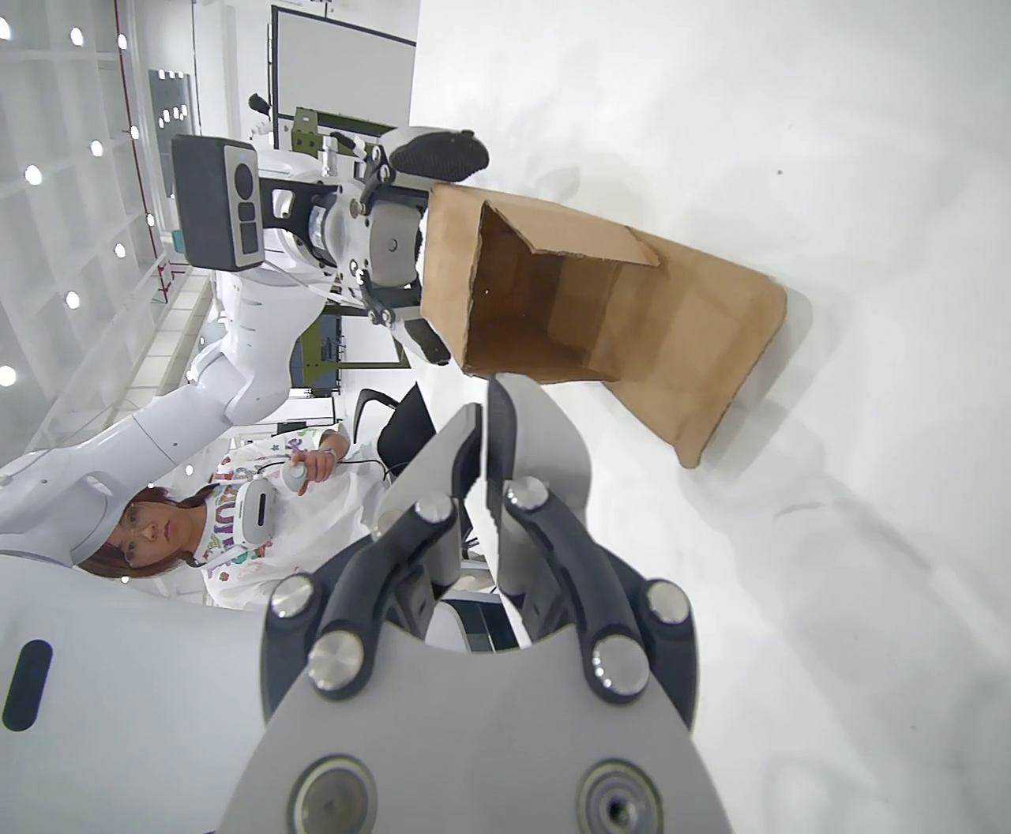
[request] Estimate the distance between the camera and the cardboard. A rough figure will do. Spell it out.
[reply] twenty-four centimetres
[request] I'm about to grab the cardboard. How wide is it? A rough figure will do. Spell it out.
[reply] eight centimetres
